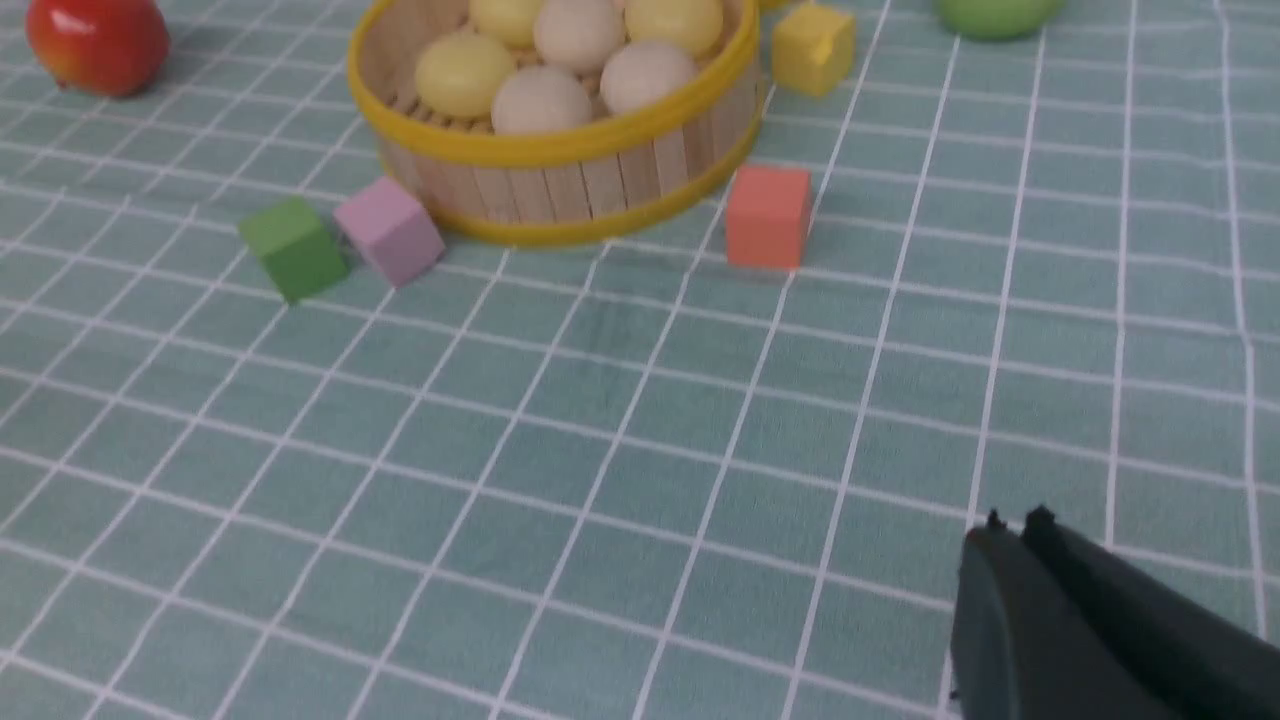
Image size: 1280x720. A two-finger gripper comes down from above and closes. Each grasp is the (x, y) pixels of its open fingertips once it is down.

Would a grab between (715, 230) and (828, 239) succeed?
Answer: Yes

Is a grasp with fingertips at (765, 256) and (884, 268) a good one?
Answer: No

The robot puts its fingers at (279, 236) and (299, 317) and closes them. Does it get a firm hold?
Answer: Yes

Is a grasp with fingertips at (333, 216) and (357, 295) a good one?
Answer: No

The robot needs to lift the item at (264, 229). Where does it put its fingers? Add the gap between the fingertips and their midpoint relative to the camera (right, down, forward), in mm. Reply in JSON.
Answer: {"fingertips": [[245, 289], [353, 236]], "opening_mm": 62, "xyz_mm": [-192, -61, 487]}

